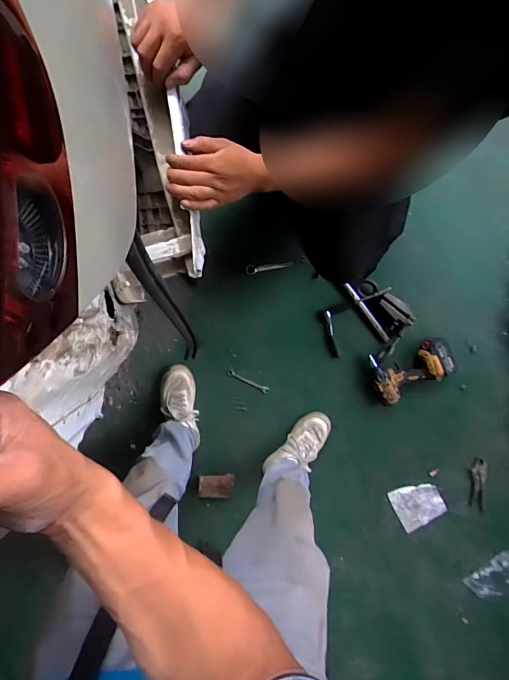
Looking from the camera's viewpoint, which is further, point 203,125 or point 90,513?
point 203,125

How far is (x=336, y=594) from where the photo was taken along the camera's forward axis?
4.350ft

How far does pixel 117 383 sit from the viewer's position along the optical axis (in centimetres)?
116.4

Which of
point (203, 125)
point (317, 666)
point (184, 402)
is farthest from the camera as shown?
point (184, 402)

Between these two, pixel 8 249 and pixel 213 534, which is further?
pixel 213 534

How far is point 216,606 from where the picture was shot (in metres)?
0.30

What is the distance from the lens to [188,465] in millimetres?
955

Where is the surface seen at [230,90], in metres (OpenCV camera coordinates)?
(-0.047, -0.497, 0.768)

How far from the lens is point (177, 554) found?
0.30 meters

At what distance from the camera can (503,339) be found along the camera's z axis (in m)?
1.45

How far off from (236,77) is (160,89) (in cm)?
23.0

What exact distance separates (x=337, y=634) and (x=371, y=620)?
0.13 metres

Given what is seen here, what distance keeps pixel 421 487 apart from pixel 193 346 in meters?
0.88

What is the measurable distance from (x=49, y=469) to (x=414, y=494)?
1.22m

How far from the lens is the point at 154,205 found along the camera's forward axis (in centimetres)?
83.3

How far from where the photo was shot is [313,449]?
3.736 feet

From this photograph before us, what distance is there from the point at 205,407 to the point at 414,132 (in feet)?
2.96

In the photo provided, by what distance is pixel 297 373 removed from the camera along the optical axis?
1.19 m

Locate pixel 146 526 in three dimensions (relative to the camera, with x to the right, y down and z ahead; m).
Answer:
(-0.081, 0.140, 0.290)

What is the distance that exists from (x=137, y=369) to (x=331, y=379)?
597mm

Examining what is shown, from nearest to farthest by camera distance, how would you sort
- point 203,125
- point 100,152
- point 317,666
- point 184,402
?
point 100,152, point 317,666, point 203,125, point 184,402

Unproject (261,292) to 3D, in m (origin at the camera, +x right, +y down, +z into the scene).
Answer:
(0.021, -0.143, 1.172)
